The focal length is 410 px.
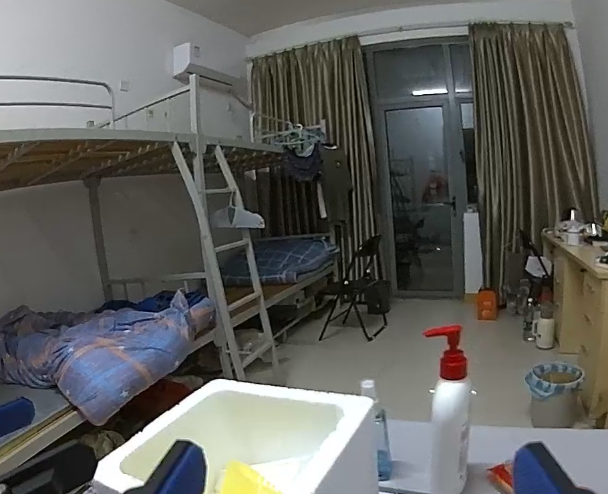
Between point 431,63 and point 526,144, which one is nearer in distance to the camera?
point 526,144

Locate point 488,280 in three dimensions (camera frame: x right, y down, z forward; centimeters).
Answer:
(168.1, 26.6, 348.1)

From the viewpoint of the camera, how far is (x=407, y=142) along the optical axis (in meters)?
3.881

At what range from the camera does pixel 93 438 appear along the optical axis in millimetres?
1490

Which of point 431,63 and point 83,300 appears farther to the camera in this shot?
point 431,63

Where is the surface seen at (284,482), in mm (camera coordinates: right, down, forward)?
(-20, 184, 285)

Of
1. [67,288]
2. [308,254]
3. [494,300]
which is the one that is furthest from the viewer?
[308,254]

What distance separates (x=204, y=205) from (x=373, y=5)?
303.1 cm

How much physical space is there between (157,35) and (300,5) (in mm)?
1442

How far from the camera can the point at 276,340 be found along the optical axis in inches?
124.44

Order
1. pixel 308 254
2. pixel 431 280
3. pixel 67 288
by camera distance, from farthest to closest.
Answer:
pixel 431 280
pixel 308 254
pixel 67 288

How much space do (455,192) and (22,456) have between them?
12.555 feet

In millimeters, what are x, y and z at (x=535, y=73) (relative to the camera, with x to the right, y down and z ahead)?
(1997, -1715, 3088)

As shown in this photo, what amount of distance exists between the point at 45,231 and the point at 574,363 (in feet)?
10.921

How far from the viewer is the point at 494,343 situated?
8.476ft

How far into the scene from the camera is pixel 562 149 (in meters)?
3.080

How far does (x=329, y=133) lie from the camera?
397.4cm

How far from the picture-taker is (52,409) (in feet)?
4.132

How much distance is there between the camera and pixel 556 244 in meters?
2.410

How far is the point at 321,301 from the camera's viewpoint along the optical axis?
380.2cm

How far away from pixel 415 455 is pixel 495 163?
345.8 centimetres

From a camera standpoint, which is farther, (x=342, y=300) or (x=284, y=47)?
(x=284, y=47)

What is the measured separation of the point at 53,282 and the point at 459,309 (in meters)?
3.245
